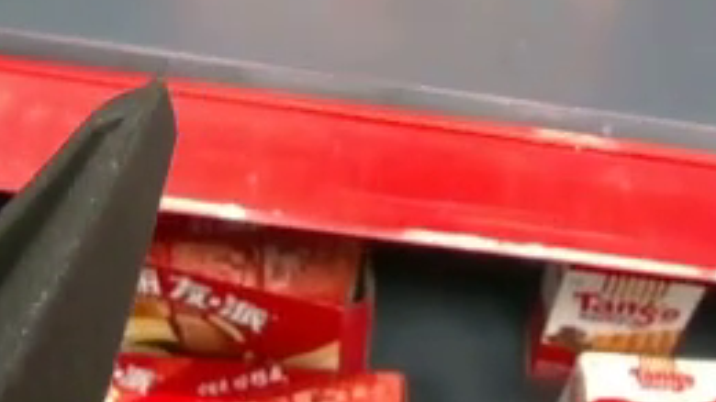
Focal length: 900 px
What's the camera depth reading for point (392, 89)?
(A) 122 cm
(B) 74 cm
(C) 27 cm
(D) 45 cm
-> (C)
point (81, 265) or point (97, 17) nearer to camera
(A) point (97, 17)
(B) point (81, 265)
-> (B)
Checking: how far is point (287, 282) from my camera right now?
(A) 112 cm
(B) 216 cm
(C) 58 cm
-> (C)
